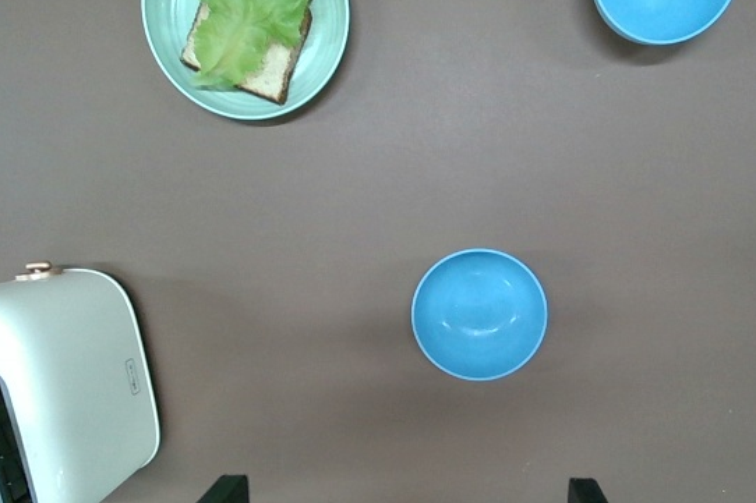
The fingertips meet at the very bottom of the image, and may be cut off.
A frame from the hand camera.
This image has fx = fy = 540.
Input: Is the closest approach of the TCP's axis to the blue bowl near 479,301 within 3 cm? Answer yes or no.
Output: no
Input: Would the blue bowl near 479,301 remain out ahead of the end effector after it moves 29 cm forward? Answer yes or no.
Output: yes
